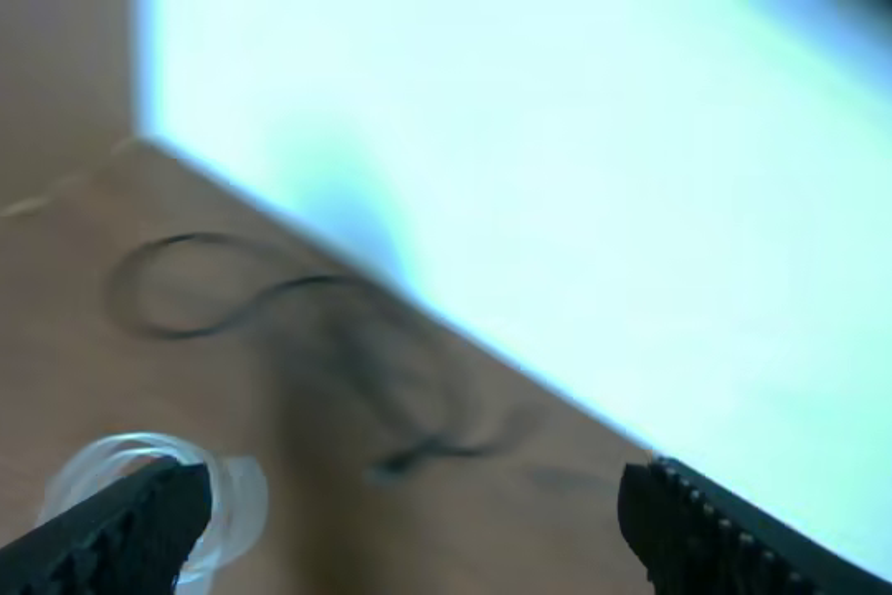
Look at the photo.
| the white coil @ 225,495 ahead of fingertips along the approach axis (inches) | 8.6 |
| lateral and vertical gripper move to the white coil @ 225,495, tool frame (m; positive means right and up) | -0.142, -0.231 |
